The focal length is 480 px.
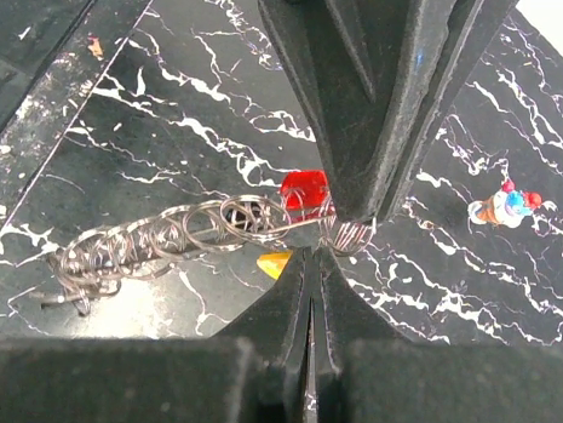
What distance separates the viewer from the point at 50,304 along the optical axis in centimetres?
32.7

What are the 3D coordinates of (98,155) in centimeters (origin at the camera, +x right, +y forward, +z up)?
(-13.0, 34.8, 4.0)

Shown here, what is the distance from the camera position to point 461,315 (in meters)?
0.495

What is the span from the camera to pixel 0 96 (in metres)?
0.330

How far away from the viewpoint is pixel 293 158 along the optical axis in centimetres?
42.0

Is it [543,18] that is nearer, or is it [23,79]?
[23,79]

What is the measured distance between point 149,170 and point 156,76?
0.073 m

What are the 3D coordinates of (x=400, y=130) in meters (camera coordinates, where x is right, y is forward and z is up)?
(0.032, 0.124, 0.022)

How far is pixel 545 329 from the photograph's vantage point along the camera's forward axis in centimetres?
55.6

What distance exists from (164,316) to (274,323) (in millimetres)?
291

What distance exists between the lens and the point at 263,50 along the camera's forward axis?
1.362ft

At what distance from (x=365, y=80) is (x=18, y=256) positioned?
28.2 cm

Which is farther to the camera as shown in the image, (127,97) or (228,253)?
(228,253)

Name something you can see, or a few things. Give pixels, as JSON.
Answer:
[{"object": "keyring", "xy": [172, 239]}, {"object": "yellow key", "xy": [273, 263]}, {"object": "red key", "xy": [304, 193]}]

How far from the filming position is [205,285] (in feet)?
1.229

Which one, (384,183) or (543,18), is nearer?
(384,183)

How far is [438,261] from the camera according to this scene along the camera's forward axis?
0.486 m

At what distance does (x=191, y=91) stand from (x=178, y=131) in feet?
0.116
